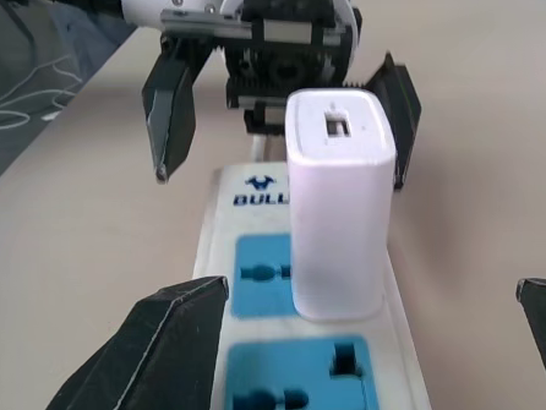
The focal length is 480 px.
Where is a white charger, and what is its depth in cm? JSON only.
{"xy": [337, 127], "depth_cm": 11.7}
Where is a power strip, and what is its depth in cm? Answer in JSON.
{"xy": [321, 403], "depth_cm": 11.1}
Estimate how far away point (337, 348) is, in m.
0.12
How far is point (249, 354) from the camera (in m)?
0.12
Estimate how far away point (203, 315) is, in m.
0.09
